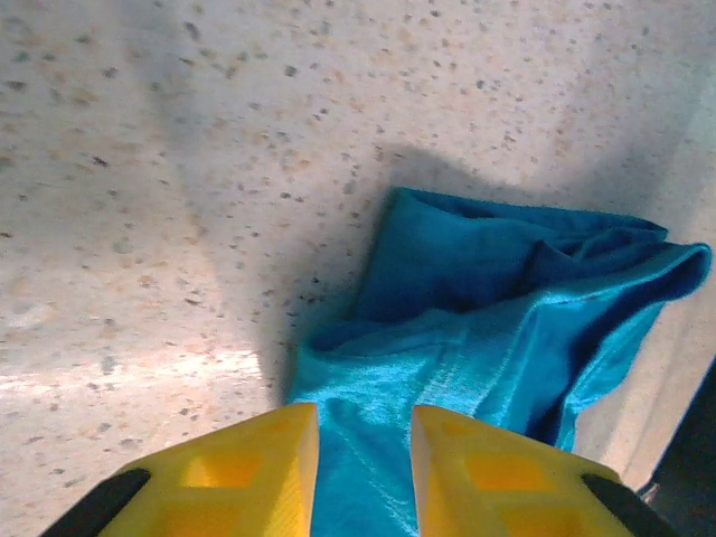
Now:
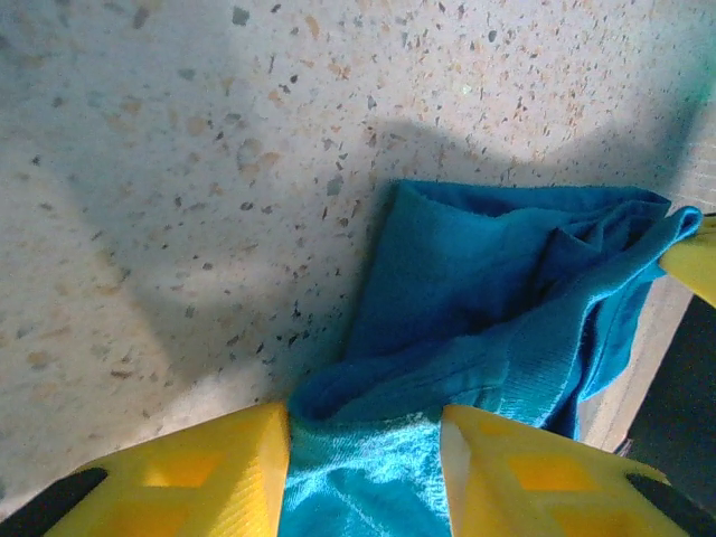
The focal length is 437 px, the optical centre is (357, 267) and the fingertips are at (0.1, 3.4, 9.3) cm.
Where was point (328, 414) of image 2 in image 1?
[328, 349]
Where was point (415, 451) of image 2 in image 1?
[394, 393]
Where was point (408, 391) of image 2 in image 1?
[387, 339]
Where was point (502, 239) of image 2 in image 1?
[482, 240]
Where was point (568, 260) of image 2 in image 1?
[551, 269]
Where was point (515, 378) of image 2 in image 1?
[471, 339]
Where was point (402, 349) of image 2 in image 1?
[396, 318]
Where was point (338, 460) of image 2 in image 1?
[333, 384]
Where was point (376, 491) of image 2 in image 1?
[367, 431]
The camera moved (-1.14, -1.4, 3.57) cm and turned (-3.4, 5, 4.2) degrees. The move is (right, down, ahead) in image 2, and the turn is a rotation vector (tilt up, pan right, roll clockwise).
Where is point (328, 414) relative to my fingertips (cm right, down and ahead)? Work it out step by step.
In image 1: (328, 349)
Lens distortion: small
With the camera's turn undone = (328, 349) rotated by (3.4, -5, -4.2) degrees = (295, 326)
Disparity in y = 326 - 414 = -88 px
Pixels from centre = 326 - 267 = 59 px
Depth = (focal length * move down - pixels from centre * move ahead) / disparity = (437 * (-1.4) - 59 * 3.57) / (-88) = (-611.8 - 210.63) / (-88) = -822.43 / (-88) = 9.3 cm
Right of the camera = (x - centre x) * depth / focal length = (328 - 357) * 9.3 / 437 = -0.6 cm
Down from the camera = (y - centre y) * depth / focal length = (414 - 267) * 9.3 / 437 = 3.1 cm
Offset = (right, down, depth) - fingertips = (-0.6, 3.1, 9.3) - (0.1, 3.4, 9.3) = (-0.7, -0.3, 0.0) cm
Would closing now pinch that exact spot? yes
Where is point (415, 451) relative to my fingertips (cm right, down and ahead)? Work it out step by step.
In image 1: (394, 393)
Lens distortion: small
With the camera's turn undone = (394, 393) rotated by (3.4, -5, -4.2) degrees = (364, 363)
Disparity in y = 363 - 451 = -88 px
Pixels from centre = 363 - 267 = 96 px
Depth = (focal length * move down - pixels from centre * move ahead) / disparity = (437 * (-1.4) - 96 * 3.57) / (-88) = (-611.8 - 342.72) / (-88) = -954.52 / (-88) = 10.8 cm
Right of the camera = (x - centre x) * depth / focal length = (415 - 357) * 10.8 / 437 = 1.4 cm
Down from the camera = (y - centre y) * depth / focal length = (451 - 267) * 10.8 / 437 = 4.5 cm
Offset = (right, down, depth) - fingertips = (1.4, 4.5, 10.8) - (0.1, 3.4, 9.3) = (1.3, 1.1, 1.5) cm
Would closing now pinch that exact spot? maybe
